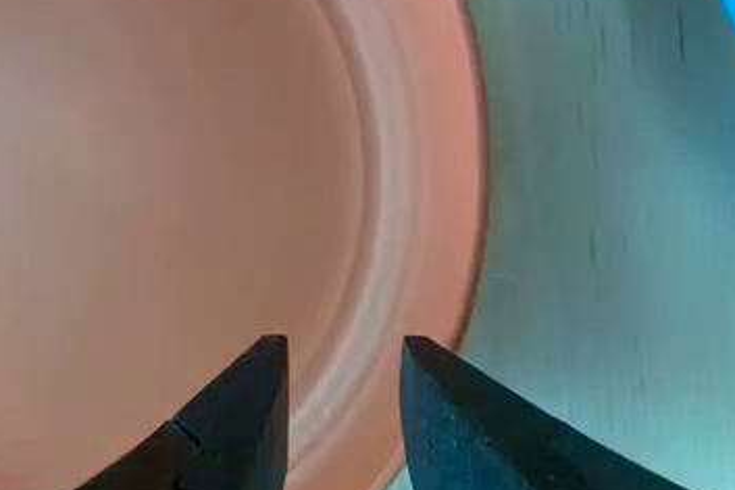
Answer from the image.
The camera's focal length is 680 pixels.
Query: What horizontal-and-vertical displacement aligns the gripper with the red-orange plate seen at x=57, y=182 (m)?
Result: 0.070 metres left, 0.013 metres up.
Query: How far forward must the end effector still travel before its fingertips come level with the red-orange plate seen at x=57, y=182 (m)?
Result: Approximately 0.069 metres.
